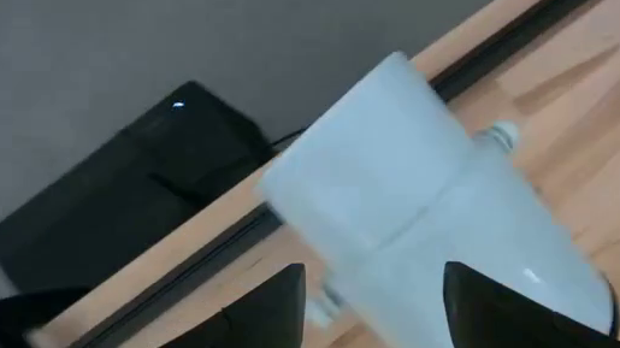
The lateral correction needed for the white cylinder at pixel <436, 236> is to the right.
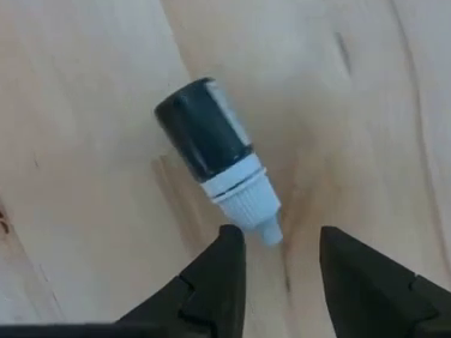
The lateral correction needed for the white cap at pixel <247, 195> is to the left.
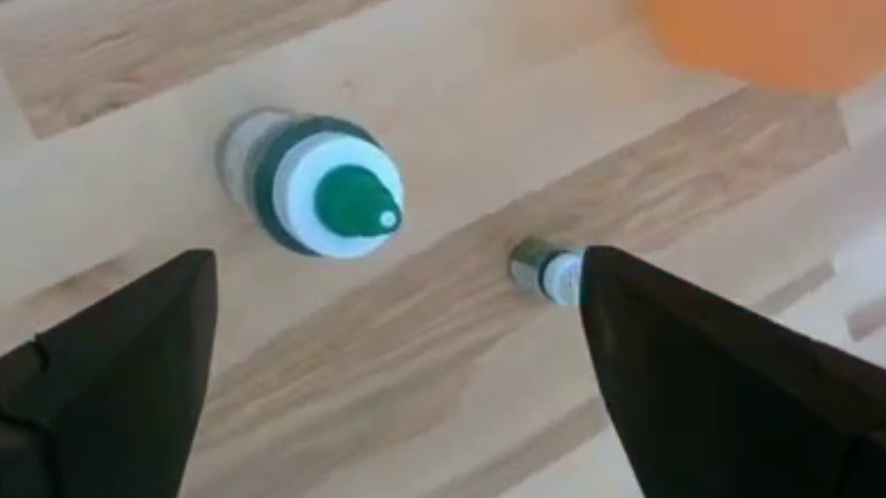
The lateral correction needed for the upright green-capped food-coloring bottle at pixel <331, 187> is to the left.
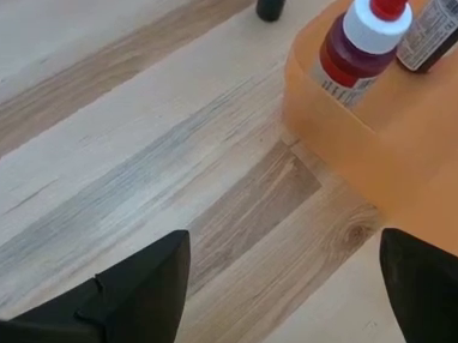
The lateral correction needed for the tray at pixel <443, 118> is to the right.
